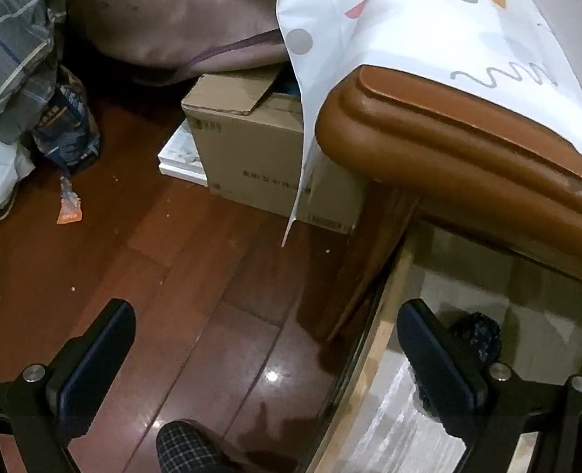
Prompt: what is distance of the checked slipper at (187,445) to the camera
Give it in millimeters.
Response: 393 mm

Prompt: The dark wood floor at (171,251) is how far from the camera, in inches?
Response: 23.7 in

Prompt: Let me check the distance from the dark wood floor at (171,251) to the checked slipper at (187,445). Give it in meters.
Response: 0.355 m

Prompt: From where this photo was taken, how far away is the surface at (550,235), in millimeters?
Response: 93 mm

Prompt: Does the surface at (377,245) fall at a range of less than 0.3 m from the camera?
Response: yes

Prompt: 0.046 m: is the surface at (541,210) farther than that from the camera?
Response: yes

